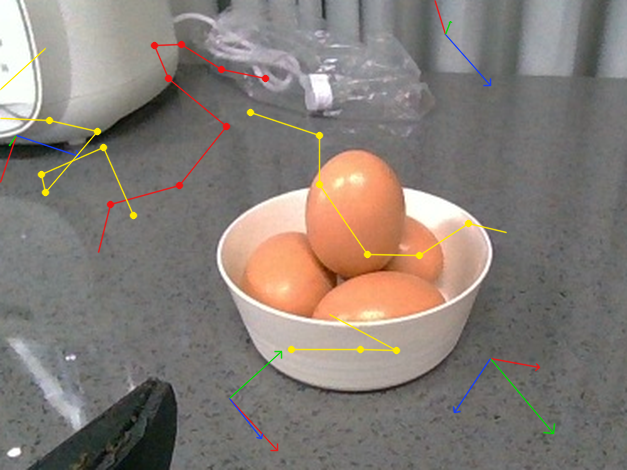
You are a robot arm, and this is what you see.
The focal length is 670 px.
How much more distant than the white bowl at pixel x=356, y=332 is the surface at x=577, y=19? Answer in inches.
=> 16.2
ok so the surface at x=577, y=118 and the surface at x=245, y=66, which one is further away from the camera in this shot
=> surface at x=245, y=66
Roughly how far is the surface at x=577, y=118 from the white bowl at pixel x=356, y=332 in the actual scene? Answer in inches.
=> 16.0
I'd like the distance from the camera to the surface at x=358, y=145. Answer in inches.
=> 20.7
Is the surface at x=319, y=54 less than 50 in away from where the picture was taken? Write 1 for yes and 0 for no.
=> 1
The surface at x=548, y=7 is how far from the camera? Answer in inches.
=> 25.9
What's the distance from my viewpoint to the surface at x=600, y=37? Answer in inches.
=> 26.9
